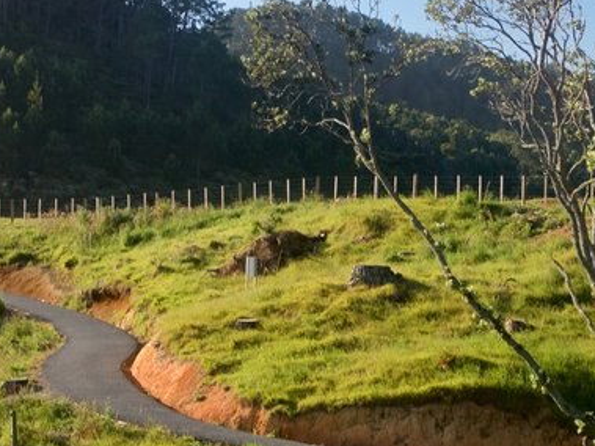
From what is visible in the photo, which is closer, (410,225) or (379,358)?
(379,358)

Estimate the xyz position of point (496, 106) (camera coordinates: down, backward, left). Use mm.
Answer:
(-2007, -19683, -3434)

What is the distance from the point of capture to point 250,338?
84.9 feet

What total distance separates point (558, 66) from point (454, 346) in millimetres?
7637

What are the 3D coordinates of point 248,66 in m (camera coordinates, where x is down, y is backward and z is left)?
(-2.63, -19.56, 0.81)

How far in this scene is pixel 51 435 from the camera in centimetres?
2023

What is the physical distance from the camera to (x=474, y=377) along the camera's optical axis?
2164 cm

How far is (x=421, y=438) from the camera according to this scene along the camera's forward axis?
68.1ft

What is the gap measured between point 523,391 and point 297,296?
833 centimetres

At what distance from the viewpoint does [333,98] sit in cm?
1819

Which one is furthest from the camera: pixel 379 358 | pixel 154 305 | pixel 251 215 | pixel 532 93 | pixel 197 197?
pixel 197 197

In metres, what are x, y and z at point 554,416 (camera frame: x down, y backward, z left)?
(3.58, -20.81, -4.76)

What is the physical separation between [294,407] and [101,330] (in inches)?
473

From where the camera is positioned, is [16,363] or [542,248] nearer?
[16,363]

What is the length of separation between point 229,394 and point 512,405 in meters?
5.74

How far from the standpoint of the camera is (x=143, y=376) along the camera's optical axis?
86.6 ft

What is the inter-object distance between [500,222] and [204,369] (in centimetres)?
1518

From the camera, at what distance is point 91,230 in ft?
146

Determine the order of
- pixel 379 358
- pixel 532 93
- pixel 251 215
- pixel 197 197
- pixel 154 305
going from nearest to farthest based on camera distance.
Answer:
pixel 532 93
pixel 379 358
pixel 154 305
pixel 251 215
pixel 197 197

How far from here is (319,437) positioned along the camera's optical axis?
21.1 meters

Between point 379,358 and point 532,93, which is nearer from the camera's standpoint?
point 532,93

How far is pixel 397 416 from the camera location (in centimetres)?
2107

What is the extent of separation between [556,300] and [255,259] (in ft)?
28.5
